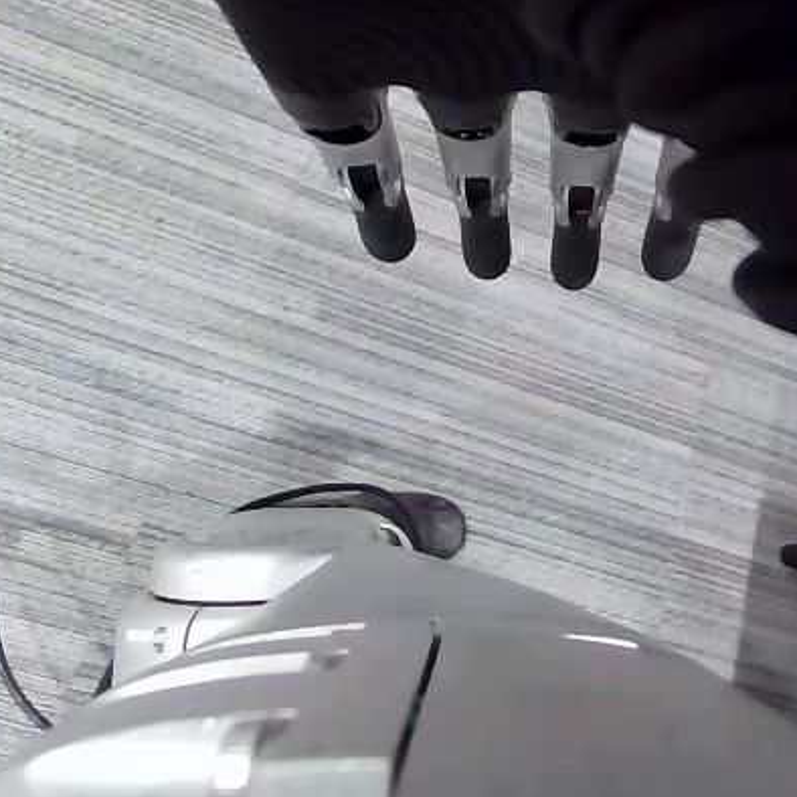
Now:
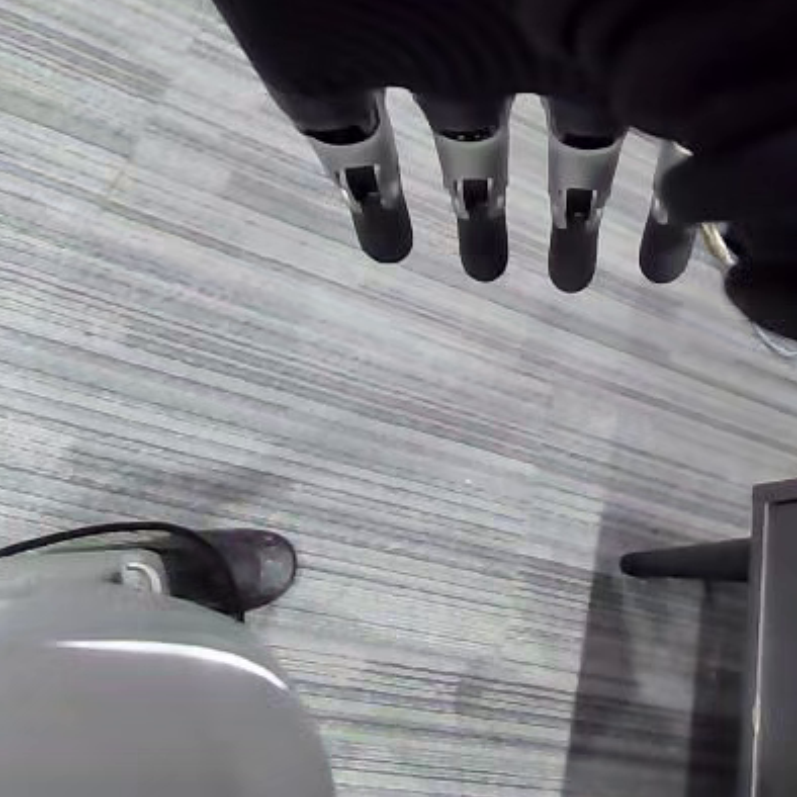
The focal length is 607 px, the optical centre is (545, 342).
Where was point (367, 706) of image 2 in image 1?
hidden
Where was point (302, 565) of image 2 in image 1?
[470, 530]
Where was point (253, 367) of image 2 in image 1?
[425, 341]
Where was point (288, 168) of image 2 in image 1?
hidden
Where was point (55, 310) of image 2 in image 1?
[259, 286]
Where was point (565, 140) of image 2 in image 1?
on the gripper
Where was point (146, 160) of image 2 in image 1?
hidden
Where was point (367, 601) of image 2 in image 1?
[529, 570]
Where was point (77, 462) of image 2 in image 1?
[281, 424]
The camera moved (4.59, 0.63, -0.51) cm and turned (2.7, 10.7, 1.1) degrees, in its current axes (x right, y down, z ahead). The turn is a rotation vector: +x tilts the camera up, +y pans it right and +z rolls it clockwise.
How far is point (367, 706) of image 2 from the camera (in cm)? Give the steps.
In image 1: hidden, so can't triangulate
Depth ≈ 52.9 cm
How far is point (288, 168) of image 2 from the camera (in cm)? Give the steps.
In image 1: hidden, so can't triangulate
Depth ≈ 64.5 cm
